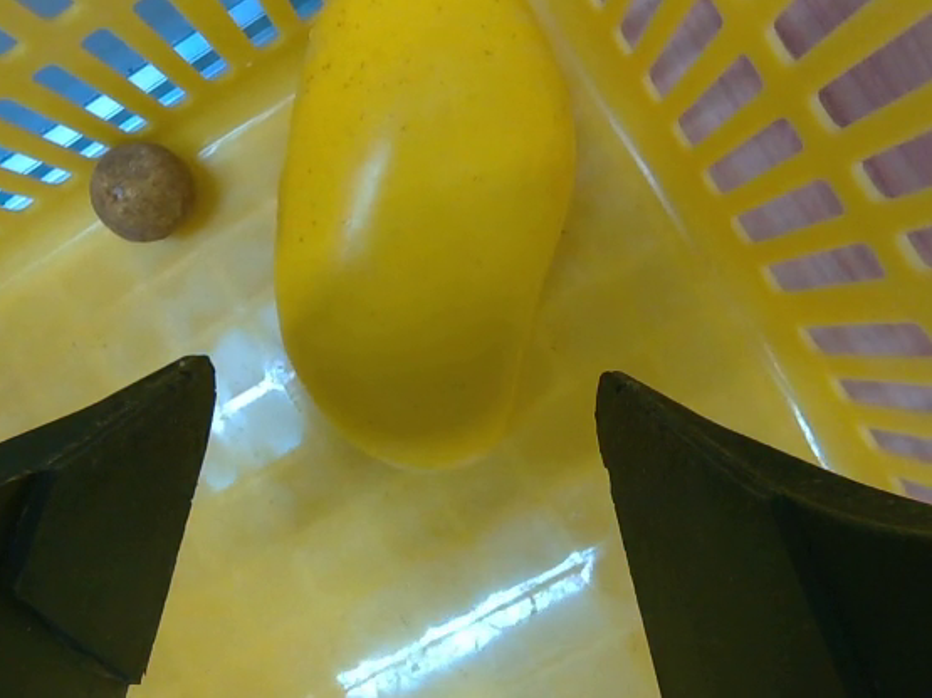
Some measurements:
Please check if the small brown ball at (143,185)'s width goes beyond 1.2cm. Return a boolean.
True

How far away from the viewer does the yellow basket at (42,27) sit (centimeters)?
13.3cm

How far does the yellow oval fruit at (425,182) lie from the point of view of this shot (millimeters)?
129mm

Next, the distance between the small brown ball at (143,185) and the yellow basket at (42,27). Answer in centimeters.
4.8cm

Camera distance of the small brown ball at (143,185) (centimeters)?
17.4cm

